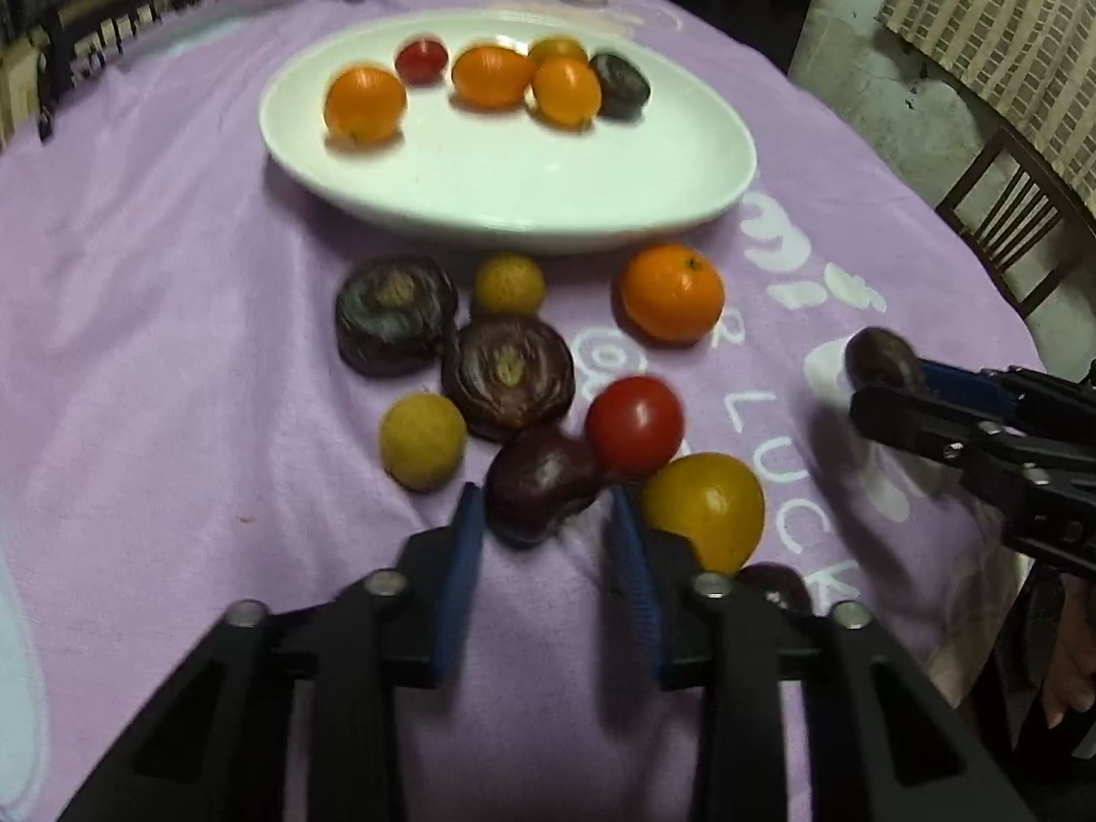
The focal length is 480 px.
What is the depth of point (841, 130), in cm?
34.2
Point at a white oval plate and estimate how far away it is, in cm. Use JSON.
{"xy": [515, 184], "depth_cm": 20.2}
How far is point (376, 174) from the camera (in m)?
0.190
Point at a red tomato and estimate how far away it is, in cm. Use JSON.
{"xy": [634, 424], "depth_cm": 12.7}
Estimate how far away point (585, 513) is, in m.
0.134
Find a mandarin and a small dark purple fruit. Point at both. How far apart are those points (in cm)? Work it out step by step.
Mandarin: pixel (671, 293), depth ≈ 15.7 cm
Small dark purple fruit: pixel (541, 481), depth ≈ 11.3 cm
Gap across the image ≈ 6.9 cm
Depth gap = 15.7 − 11.3 = 4.4 cm
Straight-line distance = √(gap across the image² + depth gap²) = √(6.9² + 4.4²) = 8.2 cm
